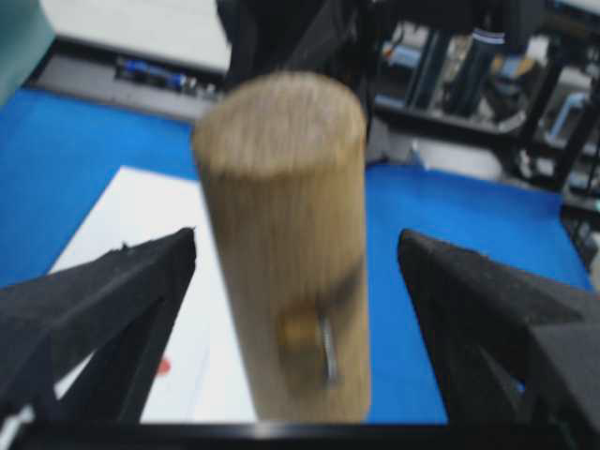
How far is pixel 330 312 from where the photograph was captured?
0.161m

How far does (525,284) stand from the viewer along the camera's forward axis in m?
0.111

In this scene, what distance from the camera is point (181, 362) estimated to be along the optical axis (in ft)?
1.340

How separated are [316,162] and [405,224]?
52.4 centimetres

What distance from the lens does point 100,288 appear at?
111 mm

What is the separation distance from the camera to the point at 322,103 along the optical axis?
0.482ft

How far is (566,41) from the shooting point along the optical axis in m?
0.513

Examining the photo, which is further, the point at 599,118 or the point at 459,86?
the point at 459,86

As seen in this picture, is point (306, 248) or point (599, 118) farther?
point (599, 118)

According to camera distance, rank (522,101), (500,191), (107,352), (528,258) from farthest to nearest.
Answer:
(522,101) > (500,191) > (528,258) > (107,352)

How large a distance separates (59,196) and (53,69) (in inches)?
11.69

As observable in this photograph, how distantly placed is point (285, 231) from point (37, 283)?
0.056 meters

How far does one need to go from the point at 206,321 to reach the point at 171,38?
259.1 centimetres

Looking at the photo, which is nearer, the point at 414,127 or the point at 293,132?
the point at 293,132

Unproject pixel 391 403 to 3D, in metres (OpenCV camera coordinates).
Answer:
(0.076, 0.135, 0.443)

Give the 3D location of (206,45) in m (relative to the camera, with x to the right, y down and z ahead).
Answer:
(-0.394, -0.838, 2.824)

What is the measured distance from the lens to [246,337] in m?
0.173

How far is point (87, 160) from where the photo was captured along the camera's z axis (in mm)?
625

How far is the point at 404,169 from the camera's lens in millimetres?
740

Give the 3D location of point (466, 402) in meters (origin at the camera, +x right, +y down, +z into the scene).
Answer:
(0.037, 0.038, 0.124)

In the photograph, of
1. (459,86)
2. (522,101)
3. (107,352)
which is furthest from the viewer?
(522,101)

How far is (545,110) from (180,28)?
241.6 centimetres

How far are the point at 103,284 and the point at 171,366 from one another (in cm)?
30.6
